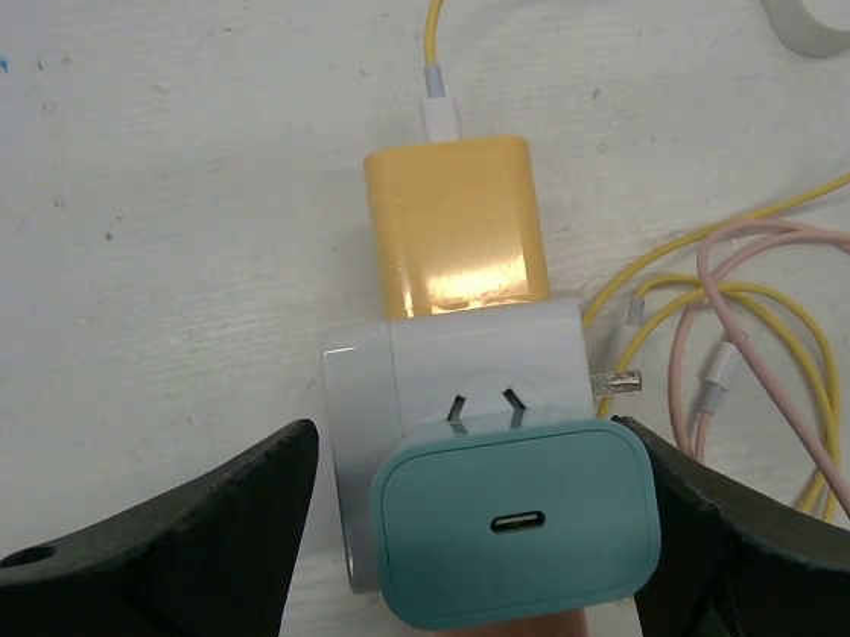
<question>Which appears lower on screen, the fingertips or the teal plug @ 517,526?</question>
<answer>the teal plug @ 517,526</answer>
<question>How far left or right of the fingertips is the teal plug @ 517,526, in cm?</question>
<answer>right: 1.1</answer>
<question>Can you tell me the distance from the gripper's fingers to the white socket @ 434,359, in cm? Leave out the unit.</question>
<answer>3.0</answer>
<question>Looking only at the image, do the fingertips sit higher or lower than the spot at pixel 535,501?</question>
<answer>higher</answer>
